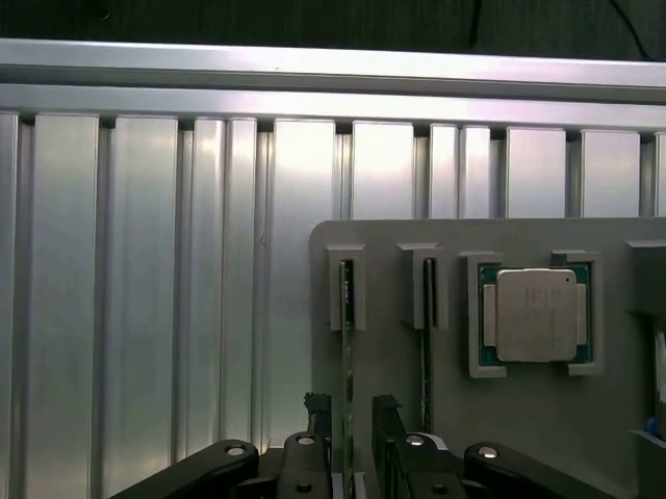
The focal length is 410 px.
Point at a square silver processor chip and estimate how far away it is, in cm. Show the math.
Pixel: (535, 314)
Edges: (535, 268), (535, 361)
Size in the image = 361 - 268 = 93 px
Physical size: about 4.3 cm
Distance from the camera = focal length * physical size / size in the image = 410 * 4.3 / 93 = 19.0 cm
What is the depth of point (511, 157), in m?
0.210
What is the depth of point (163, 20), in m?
1.047
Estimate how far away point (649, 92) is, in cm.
21.5
